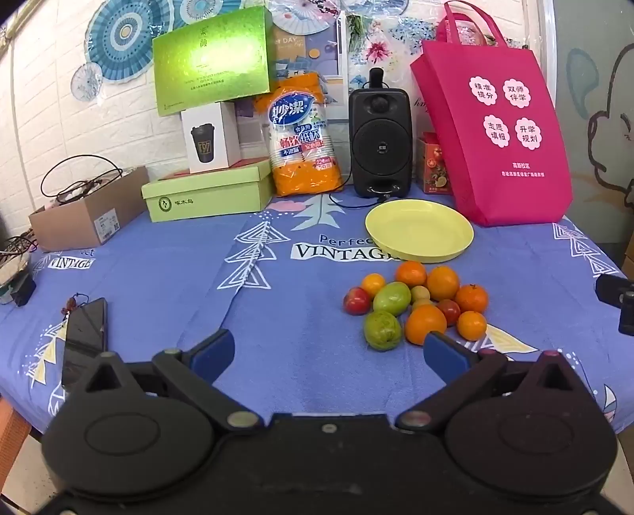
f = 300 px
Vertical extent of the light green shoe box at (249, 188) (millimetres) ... 85
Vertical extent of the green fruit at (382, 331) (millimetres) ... 28
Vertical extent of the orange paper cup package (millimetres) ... 247
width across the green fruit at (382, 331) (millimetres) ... 38
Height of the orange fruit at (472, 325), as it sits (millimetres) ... 27
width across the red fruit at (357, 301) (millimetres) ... 31
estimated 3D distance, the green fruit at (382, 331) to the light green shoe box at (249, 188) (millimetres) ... 409
